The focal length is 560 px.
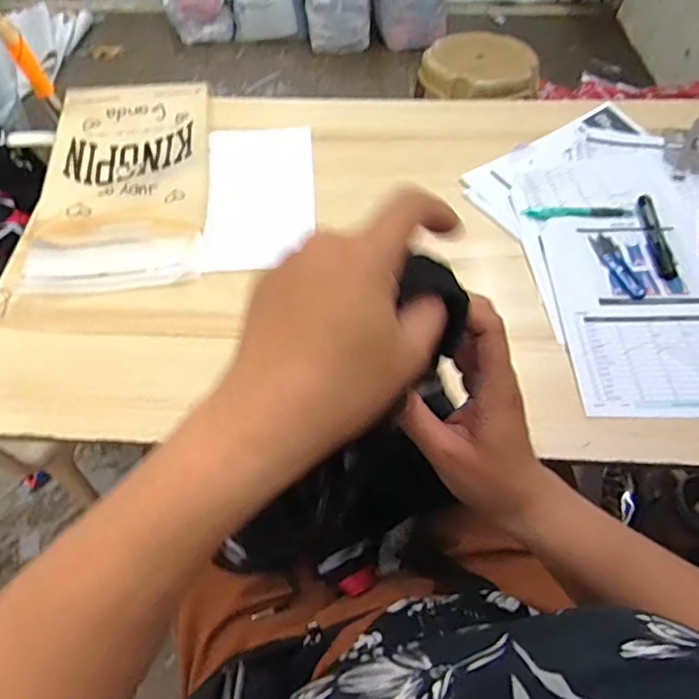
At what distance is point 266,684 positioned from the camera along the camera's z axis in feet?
1.291

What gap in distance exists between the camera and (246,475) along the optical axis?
21.2 cm

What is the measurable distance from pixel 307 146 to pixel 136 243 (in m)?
0.296

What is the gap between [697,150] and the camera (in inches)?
30.69

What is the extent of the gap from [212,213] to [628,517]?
3.177ft

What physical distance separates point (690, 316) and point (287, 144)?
22.47 inches

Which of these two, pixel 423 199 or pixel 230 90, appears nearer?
pixel 423 199

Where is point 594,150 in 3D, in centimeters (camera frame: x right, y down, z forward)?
(34.9, -28.5, 80.6)

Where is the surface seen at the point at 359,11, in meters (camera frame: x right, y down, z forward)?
(0.044, -1.475, 2.391)

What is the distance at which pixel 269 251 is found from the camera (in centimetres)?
70.0

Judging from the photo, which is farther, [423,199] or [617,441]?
[617,441]

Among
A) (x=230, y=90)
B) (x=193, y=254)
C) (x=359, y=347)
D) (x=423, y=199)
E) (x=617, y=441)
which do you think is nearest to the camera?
(x=359, y=347)

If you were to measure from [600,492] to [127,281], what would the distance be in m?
0.992

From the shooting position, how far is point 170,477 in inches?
8.56

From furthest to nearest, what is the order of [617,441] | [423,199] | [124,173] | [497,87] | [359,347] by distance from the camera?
[497,87] > [124,173] > [617,441] > [423,199] > [359,347]

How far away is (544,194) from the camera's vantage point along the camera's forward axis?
29.45 inches

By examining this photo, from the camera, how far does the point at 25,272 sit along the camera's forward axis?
2.216 feet

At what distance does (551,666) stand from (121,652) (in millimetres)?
186

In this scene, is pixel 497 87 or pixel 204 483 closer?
pixel 204 483

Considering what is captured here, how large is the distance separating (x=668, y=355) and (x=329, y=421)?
0.530 m

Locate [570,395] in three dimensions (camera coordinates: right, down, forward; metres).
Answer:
(0.228, 0.047, 0.595)

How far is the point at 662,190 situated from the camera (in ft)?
2.435

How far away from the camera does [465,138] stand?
2.681 ft
